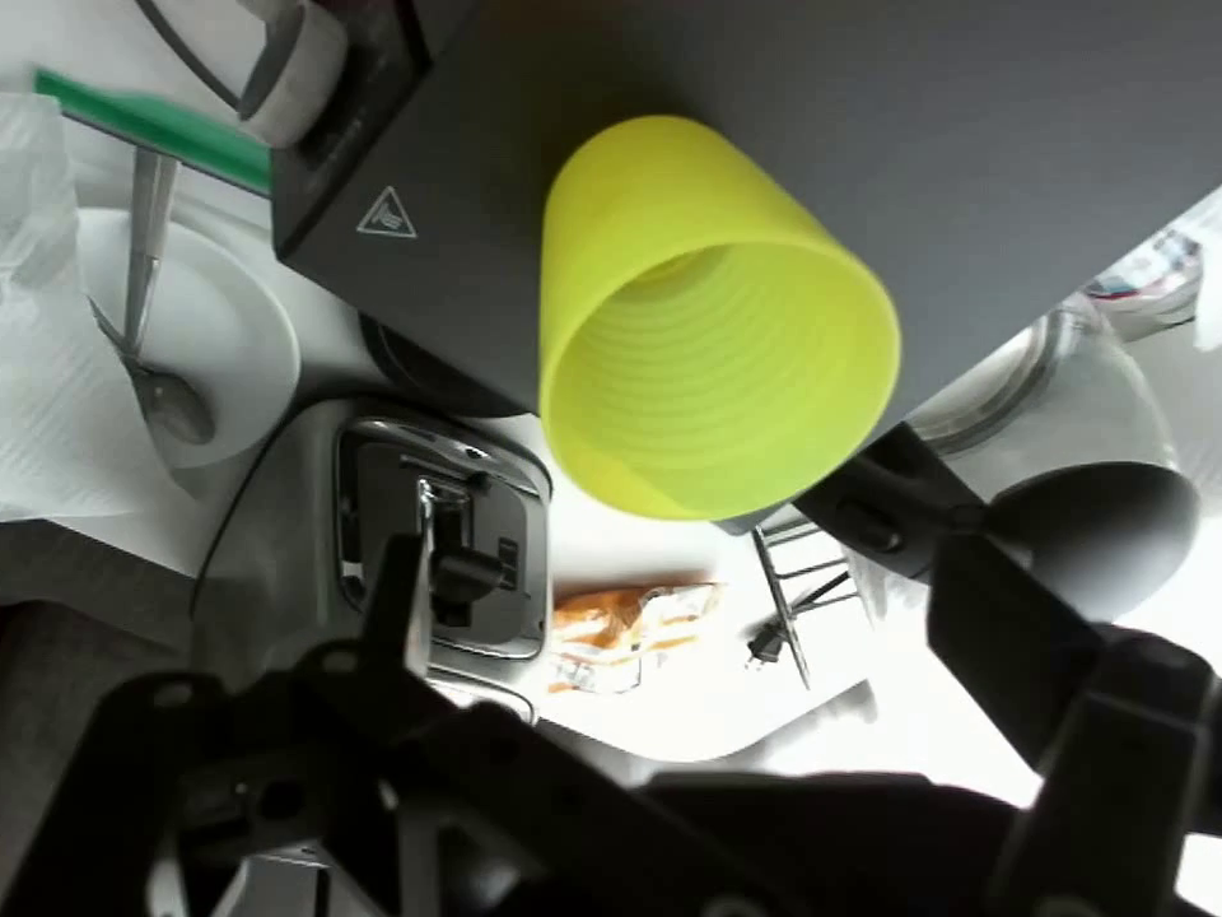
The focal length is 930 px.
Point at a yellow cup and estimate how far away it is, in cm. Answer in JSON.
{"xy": [718, 320], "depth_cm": 24.1}
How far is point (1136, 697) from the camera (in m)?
0.105
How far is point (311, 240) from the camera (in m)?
0.265
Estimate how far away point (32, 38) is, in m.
0.417
